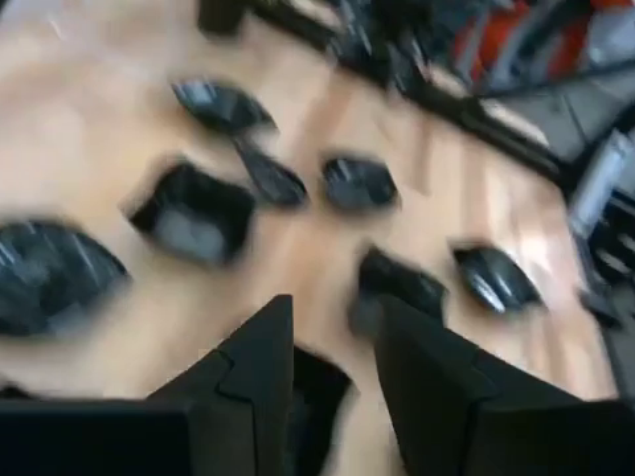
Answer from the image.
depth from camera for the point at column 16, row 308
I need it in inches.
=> 9.1 inches.
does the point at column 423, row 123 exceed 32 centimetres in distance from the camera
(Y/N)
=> Y.
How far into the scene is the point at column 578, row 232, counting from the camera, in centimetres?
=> 62.8 centimetres.
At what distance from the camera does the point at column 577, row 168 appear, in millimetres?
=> 676 millimetres.
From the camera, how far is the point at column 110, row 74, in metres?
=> 0.427 metres.
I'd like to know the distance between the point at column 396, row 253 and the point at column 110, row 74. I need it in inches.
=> 13.5 inches.
